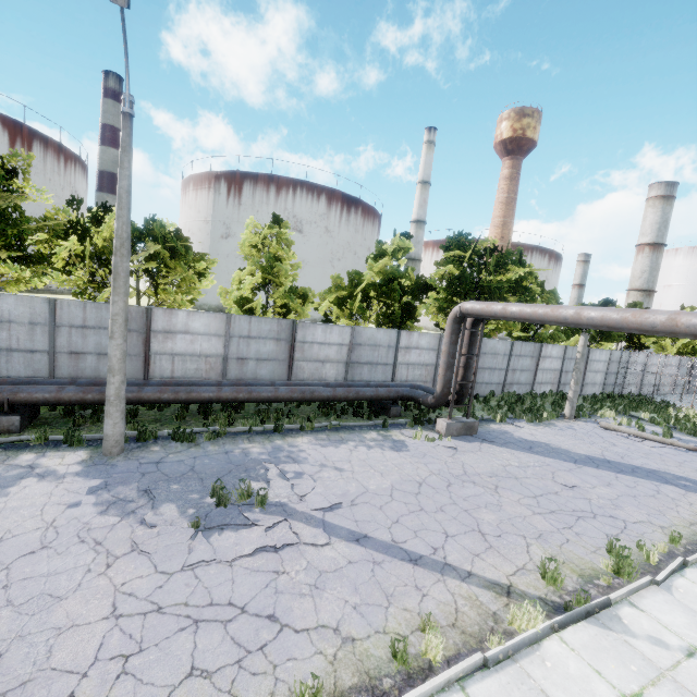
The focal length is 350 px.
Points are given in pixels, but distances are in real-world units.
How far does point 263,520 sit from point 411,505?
11.7 ft

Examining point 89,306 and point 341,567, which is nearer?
point 341,567

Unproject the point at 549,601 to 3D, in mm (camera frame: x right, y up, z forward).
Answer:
(3466, -4368, 6012)

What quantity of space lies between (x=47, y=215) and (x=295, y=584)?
18249mm

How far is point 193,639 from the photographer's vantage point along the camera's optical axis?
4.63 metres

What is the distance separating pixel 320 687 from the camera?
3996mm

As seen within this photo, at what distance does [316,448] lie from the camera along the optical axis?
1126 cm

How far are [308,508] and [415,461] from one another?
177 inches

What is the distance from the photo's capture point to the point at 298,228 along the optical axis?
7681cm

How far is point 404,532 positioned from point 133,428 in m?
8.72

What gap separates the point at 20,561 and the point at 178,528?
7.42ft

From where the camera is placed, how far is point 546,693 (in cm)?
449

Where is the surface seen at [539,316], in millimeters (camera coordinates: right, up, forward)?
(5746, 966, 10477)

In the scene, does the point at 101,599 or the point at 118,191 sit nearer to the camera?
the point at 101,599

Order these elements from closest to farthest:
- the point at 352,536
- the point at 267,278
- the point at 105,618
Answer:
the point at 105,618 < the point at 352,536 < the point at 267,278

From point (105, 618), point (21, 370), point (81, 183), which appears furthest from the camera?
point (81, 183)

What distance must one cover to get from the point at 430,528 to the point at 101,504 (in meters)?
6.95

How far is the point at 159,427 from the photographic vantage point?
11422 millimetres

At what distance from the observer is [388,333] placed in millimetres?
18328

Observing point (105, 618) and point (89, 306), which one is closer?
point (105, 618)

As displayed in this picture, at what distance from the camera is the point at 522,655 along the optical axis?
4.97 meters

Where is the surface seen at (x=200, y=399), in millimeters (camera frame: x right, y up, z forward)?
(-5015, -1721, 11844)

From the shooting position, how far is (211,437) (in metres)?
10.9
